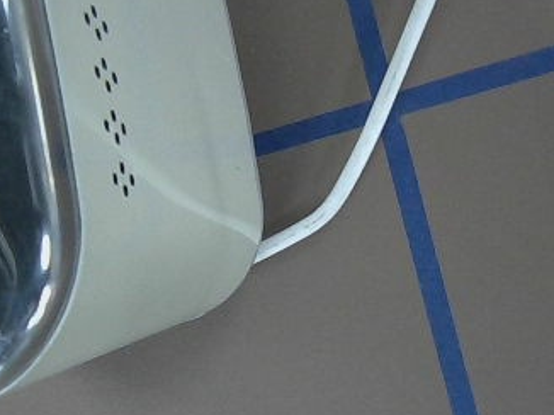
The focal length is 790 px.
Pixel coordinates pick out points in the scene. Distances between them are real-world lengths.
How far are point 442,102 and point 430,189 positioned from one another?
0.036m

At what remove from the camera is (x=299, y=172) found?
337mm

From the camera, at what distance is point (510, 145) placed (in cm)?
31.5

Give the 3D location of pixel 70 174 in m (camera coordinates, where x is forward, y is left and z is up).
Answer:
(0.176, 0.045, 0.007)

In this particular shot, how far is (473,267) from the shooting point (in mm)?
320

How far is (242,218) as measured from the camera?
29.5cm

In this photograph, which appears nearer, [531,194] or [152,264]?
[152,264]

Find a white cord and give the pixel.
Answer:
[422,16]

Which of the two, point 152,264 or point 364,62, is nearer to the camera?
point 152,264

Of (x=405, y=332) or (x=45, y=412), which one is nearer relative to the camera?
(x=405, y=332)

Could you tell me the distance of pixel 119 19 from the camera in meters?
0.217

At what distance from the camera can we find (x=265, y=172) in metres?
0.341

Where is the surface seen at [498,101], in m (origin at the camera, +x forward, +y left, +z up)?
(0.316, -0.089, 0.043)

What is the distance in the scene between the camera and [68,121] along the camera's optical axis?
178 millimetres

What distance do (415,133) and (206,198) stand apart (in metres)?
0.108

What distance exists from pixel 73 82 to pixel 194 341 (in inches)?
7.41

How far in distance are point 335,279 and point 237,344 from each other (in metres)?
0.053

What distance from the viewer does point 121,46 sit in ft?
0.703
